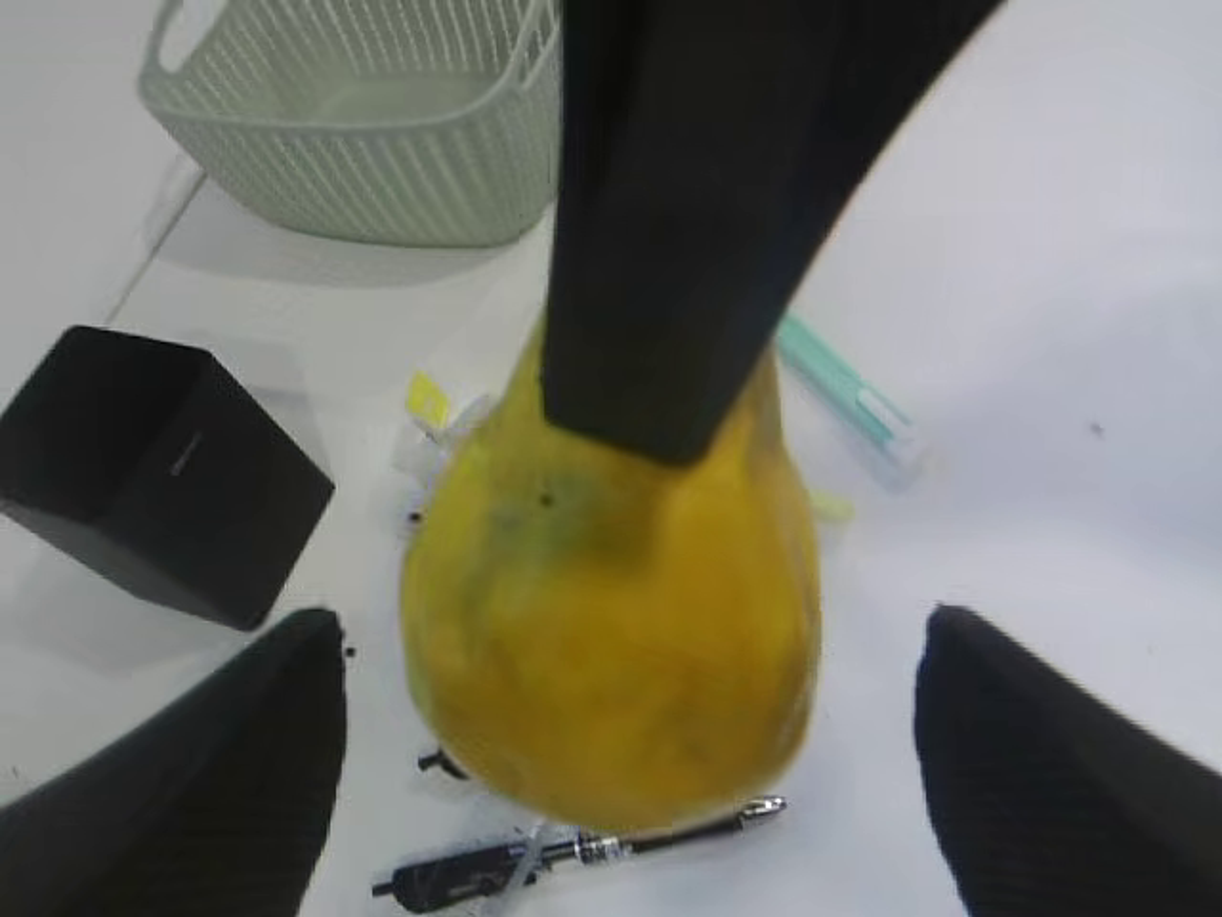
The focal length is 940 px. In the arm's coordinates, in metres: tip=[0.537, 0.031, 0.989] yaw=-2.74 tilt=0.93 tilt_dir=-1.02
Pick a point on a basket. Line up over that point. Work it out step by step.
Basket: at (340, 138)
Where the gripper would land: (759, 879)
Offset right in the picture ≈ -0.156 m
Offset up in the picture ≈ 0.289 m
Picture right, in the arm's axes = (cos(yaw), sin(yaw)) = (cos(-2.74), sin(-2.74)) = (-0.920, -0.391)
Picture up, in the arm's axes = (-sin(yaw), cos(yaw)) = (0.391, -0.920)
Move = offset right × picture right + offset up × picture up = -0.156 × (-0.920, -0.391) + 0.289 × (0.391, -0.920) = (0.257, -0.205) m
Target = tip + move = (0.537, 0.031) + (0.257, -0.205) = (0.794, -0.174) m
Length of the move = √(0.257² + (-0.205)²) = 0.329 m
Lined up already (within 0.02 m)? 0.329 ≥ 0.02, so no
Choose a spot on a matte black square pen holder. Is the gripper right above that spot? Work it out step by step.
Matte black square pen holder: at (142, 459)
Where the gripper would land: (759, 879)
Offset right in the picture ≈ -0.196 m
Offset up in the picture ≈ 0.124 m
Picture right, in the arm's axes = (cos(yaw), sin(yaw)) = (cos(-2.74), sin(-2.74)) = (-0.920, -0.391)
Picture up, in the arm's axes = (-sin(yaw), cos(yaw)) = (0.391, -0.920)
Move = offset right × picture right + offset up × picture up = -0.196 × (-0.920, -0.391) + 0.124 × (0.391, -0.920) = (0.229, -0.037) m
Target = tip + move = (0.537, 0.031) + (0.229, -0.037) = (0.766, -0.006) m
Length of the move = √(0.229² + (-0.037)²) = 0.232 m
Lined up (within 0.02 m)? 0.232 ≥ 0.02, so no
